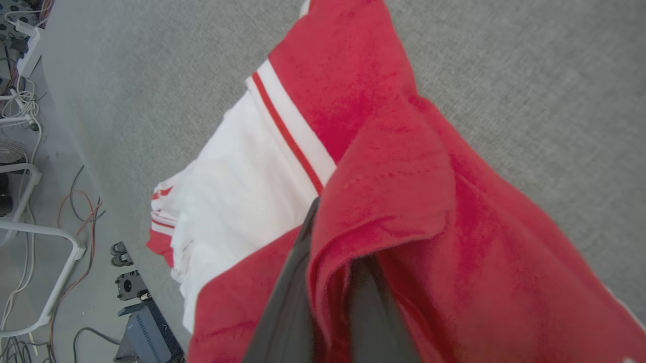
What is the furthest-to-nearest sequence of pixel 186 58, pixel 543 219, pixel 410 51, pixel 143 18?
pixel 143 18
pixel 186 58
pixel 410 51
pixel 543 219

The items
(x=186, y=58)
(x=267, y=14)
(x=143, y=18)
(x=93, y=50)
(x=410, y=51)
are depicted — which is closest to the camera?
(x=410, y=51)

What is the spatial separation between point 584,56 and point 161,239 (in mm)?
240

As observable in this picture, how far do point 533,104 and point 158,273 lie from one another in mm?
248

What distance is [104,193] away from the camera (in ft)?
0.746

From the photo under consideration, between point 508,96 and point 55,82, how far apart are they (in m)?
0.447

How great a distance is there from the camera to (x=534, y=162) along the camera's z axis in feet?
0.302

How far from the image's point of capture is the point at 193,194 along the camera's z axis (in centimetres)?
13.7

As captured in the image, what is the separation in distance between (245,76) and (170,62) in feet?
0.247

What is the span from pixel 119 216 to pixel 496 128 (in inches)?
10.96

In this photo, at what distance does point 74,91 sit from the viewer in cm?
25.8

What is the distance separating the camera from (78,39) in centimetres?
25.4

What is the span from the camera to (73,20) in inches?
10.30

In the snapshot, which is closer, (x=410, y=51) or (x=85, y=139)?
(x=410, y=51)

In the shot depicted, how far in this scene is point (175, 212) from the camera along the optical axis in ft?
0.481

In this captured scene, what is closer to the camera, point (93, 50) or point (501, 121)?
point (501, 121)

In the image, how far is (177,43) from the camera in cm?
17.6

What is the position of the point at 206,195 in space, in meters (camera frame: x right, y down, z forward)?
(-0.061, 0.008, 0.133)

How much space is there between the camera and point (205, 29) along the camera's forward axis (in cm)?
16.5

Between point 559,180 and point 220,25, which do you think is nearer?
point 559,180

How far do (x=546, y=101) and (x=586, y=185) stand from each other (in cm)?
3.4

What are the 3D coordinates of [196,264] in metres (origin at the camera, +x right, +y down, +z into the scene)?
(-0.070, 0.047, 0.138)

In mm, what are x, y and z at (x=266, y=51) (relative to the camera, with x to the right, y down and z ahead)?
(-32, -75, 143)
